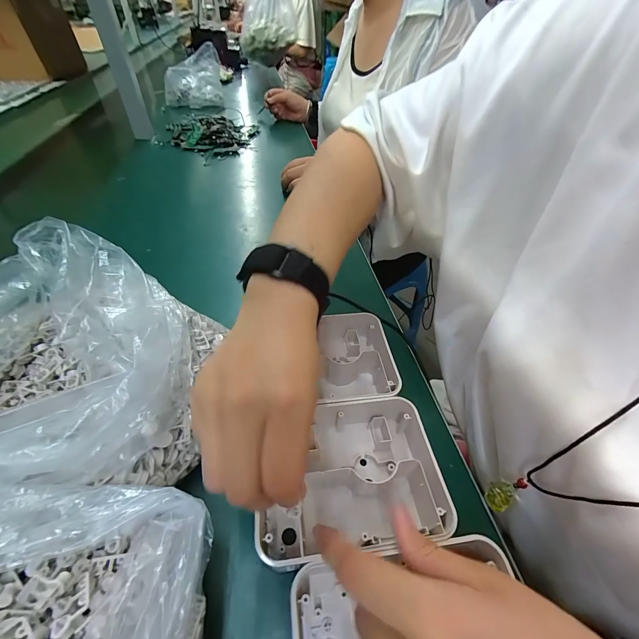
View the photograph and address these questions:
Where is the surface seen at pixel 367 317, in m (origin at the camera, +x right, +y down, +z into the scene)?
(0.050, -0.002, 0.319)

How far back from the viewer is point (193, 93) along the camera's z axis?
93.0 cm

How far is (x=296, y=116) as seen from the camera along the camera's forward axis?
3.097ft

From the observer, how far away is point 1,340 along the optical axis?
25.3cm

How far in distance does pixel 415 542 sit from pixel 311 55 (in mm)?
2593

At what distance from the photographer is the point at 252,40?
124.0 centimetres

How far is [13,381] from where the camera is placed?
253 mm

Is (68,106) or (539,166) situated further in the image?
(68,106)

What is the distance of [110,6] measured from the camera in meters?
0.62

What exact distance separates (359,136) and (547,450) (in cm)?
26.0

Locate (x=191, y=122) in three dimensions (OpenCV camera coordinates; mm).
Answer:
(-326, -501, 780)

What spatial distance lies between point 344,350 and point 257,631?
0.744 ft

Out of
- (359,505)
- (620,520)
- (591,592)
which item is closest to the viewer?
(620,520)

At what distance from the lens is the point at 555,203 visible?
16.9 cm

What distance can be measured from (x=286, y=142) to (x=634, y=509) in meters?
0.98

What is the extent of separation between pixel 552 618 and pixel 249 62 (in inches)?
72.86

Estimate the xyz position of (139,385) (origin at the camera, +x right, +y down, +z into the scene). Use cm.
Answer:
(-10.6, 3.9, 18.0)

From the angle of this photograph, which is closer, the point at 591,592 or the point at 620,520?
the point at 620,520

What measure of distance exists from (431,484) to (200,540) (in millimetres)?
152

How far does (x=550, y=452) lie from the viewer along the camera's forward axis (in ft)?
0.57

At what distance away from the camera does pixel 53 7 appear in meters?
1.09

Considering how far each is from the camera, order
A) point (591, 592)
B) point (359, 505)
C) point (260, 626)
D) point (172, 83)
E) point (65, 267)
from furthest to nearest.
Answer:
point (172, 83) → point (65, 267) → point (359, 505) → point (260, 626) → point (591, 592)

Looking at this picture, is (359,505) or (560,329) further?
(359,505)
